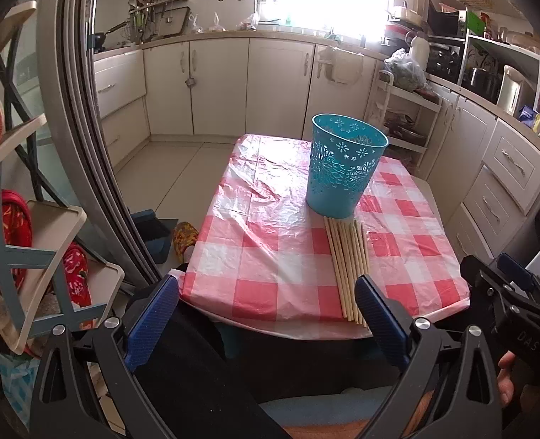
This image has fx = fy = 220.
sensor-to-surface at x=154, y=324 distance - 0.080 m
distance to the surface at x=231, y=128 minus distance to the surface at x=266, y=47 - 0.393 m
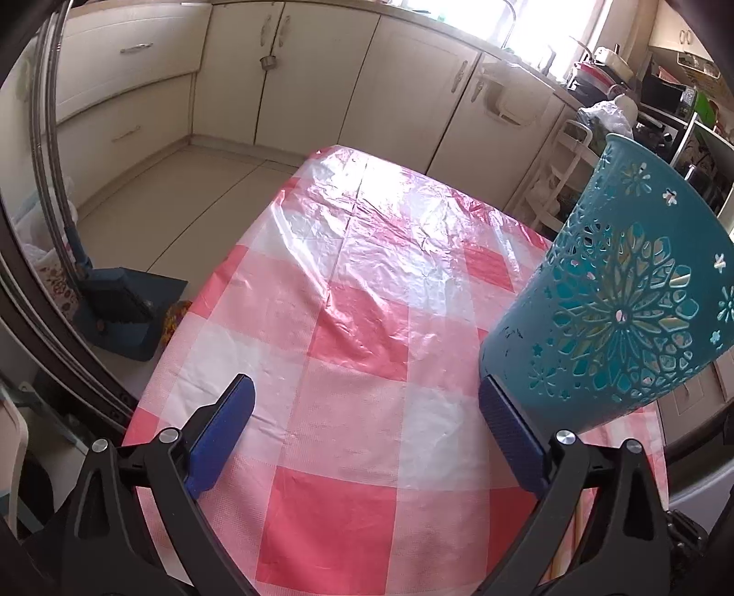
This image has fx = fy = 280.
sensor-to-surface at x=181, y=112 distance - 0.842 m
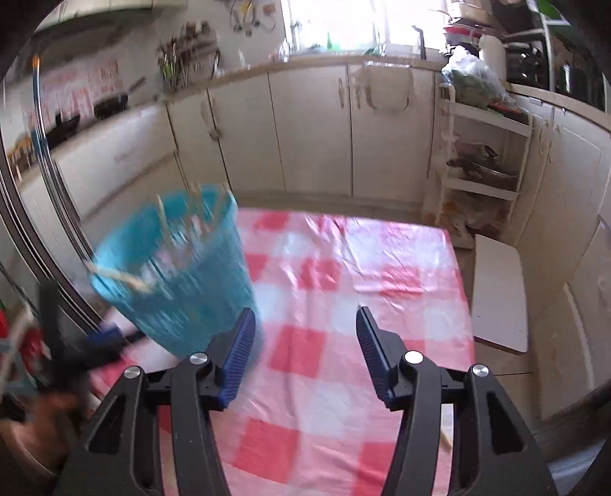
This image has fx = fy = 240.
sensor-to-surface at x=358, y=211 distance - 1.179 m
